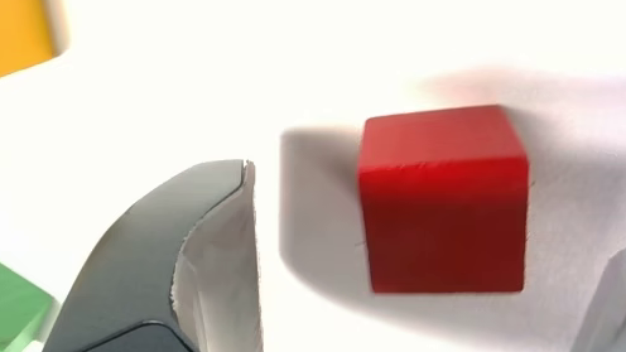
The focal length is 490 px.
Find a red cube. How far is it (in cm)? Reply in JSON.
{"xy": [444, 215], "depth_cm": 12.1}
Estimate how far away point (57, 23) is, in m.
0.17
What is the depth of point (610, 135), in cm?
14.2
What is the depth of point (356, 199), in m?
0.17
